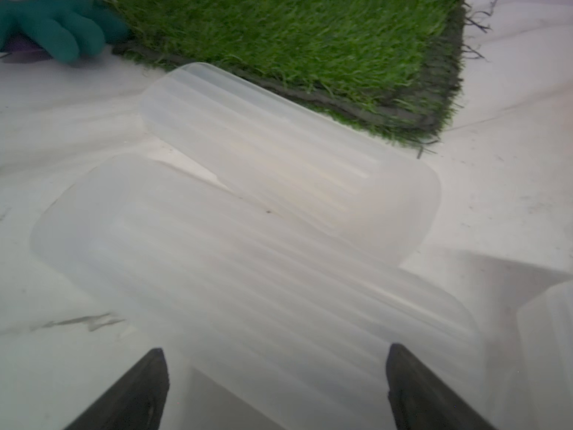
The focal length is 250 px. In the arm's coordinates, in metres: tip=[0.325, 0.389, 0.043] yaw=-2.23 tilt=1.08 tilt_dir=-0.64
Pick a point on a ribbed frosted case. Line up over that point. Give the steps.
Ribbed frosted case: at (284, 313)
Spot straight below the gripper: (277, 368)
Error right in the picture ≈ 0.004 m
Error up in the picture ≈ 0.023 m
Picture right, in the arm's axes = (cos(yaw), sin(yaw)) = (cos(-2.23), sin(-2.23)) = (-0.612, -0.790)
Picture up, in the arm's axes = (-sin(yaw), cos(yaw)) = (0.790, -0.612)
Move = error right × picture right + error up × picture up = 0.004 × (-0.612, -0.790) + 0.023 × (0.790, -0.612) = (0.016, -0.017) m
New position = tip + move = (0.325, 0.389) + (0.016, -0.017) = (0.341, 0.372) m
Length of the move = √(0.016² + (-0.017)²) = 0.023 m
Lined up before moving (within 0.02 m)? 0.023 ≥ 0.02, so no
